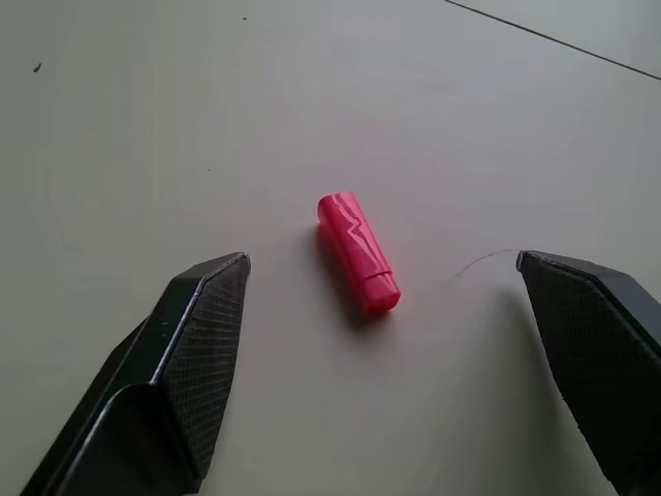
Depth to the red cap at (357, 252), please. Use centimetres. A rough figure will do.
about 10 cm
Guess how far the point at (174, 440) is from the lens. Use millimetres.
about 62 mm
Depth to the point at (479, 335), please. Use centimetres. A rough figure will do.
about 10 cm
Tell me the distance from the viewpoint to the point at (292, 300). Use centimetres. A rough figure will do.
about 10 cm
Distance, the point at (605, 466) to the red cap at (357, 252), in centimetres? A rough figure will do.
about 6 cm
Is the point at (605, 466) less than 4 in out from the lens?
yes
